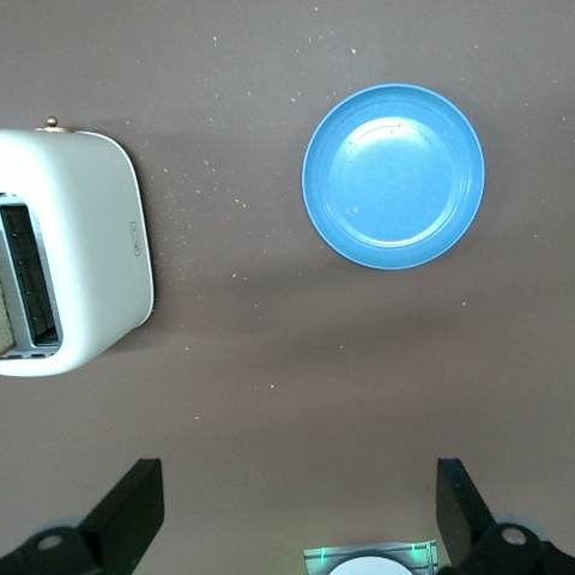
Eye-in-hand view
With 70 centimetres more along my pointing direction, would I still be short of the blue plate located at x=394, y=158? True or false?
False

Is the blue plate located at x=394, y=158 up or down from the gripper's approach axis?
Up

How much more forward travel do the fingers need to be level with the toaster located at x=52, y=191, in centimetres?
23.5 centimetres

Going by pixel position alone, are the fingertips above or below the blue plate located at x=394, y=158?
Below

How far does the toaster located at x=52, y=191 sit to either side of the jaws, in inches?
Left 8.9 inches

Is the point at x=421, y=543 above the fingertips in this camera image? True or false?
False

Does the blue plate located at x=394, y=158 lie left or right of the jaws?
Right

